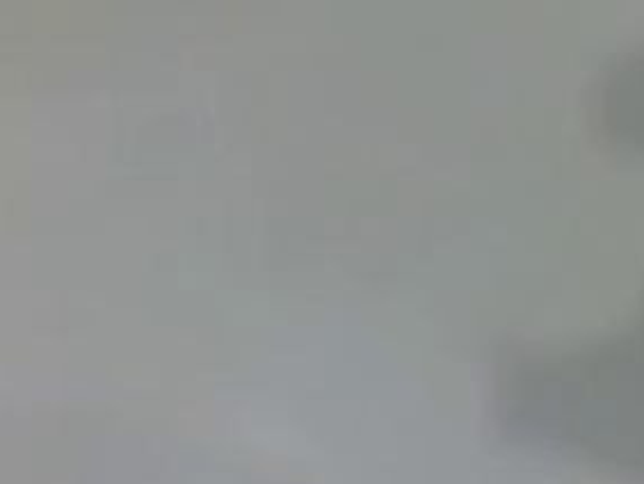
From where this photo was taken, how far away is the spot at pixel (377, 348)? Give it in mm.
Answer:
That's 377 millimetres.
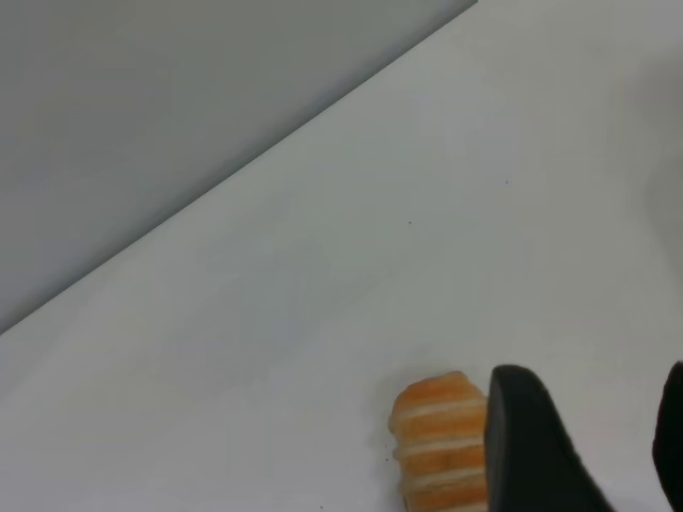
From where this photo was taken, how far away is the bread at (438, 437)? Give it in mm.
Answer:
That's 374 millimetres.
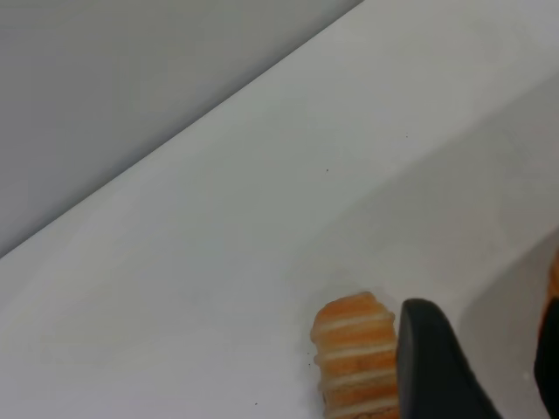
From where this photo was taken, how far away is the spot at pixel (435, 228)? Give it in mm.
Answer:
That's 436 millimetres.
